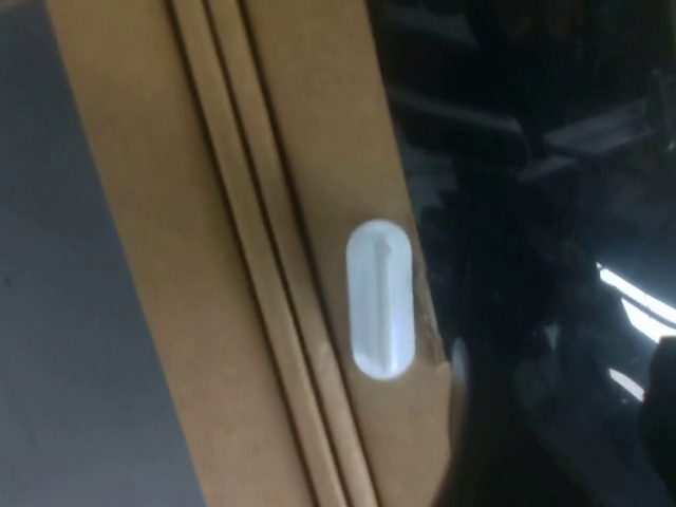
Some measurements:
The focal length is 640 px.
Pixel x=342, y=119 to pixel x=249, y=378, how far? (Unit: millimeters) 66 millimetres
Please report the distance between the lens and pixel x=339, y=87. (Unit: millimeters) 145 millimetres
How far back from the lens is pixel x=411, y=432? (Unit: millimeters) 157 millimetres
